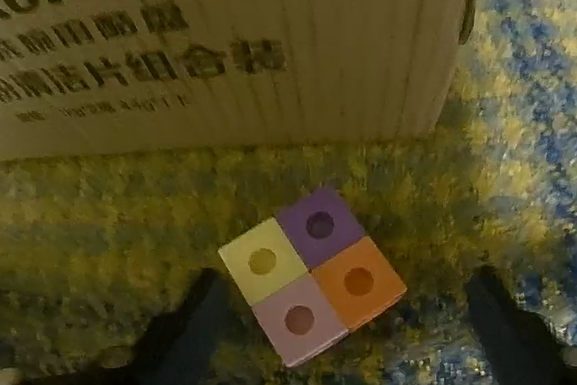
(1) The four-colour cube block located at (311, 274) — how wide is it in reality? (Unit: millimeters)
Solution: 38 millimeters.
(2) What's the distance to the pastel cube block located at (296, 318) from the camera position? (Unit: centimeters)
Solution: 10.7 centimeters.
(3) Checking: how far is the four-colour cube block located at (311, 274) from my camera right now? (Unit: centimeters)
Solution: 11.2 centimeters.
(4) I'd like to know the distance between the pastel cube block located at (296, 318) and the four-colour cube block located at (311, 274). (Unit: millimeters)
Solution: 13 millimeters.
